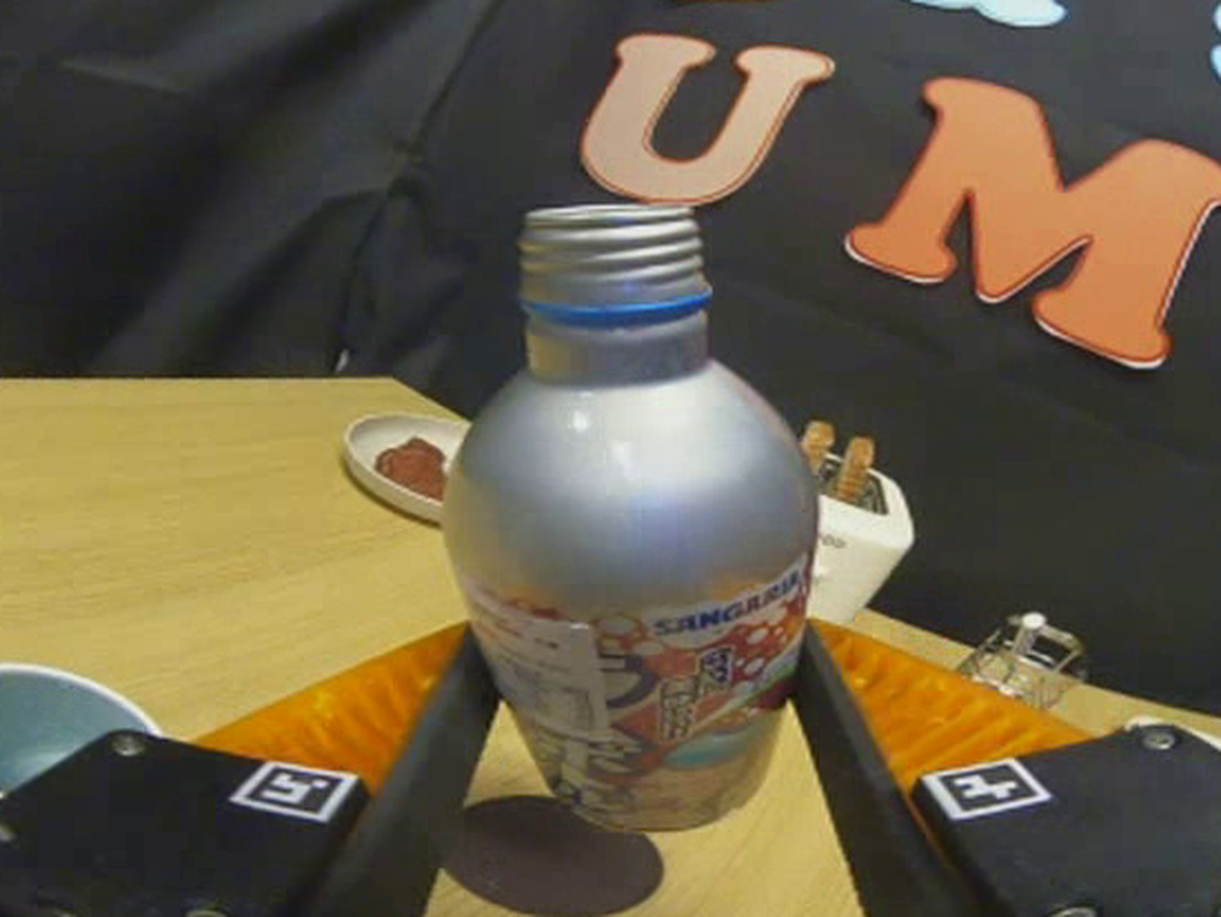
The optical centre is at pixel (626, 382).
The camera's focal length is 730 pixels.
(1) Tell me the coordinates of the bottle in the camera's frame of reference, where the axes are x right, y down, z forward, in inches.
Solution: [0.0, 0.6, 4.0]
